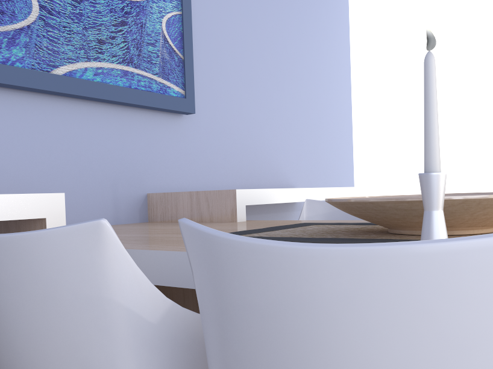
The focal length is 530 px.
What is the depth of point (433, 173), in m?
0.805
